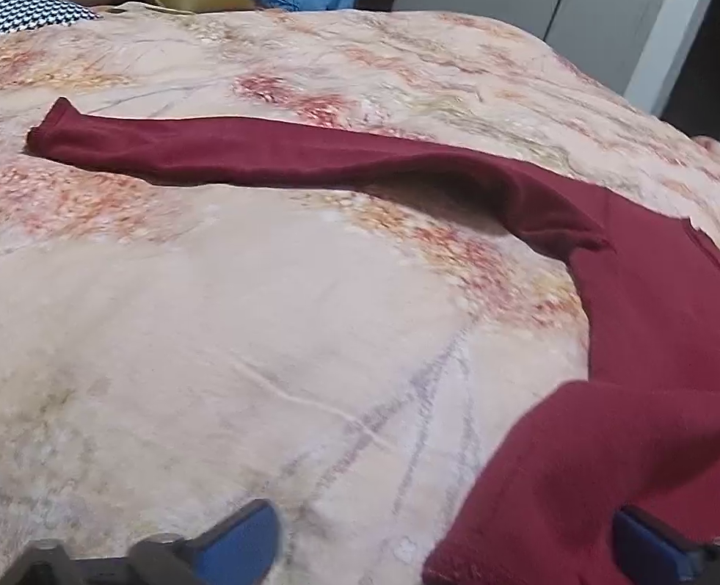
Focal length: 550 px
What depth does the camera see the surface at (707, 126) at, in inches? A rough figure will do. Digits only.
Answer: 139
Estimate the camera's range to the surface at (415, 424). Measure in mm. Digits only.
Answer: 195
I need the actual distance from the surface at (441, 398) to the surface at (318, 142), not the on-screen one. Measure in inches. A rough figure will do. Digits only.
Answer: 9
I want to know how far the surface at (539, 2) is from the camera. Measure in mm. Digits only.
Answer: 2414
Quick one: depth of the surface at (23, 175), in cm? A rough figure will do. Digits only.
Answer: 27
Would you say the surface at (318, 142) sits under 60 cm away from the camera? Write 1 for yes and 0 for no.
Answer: 1
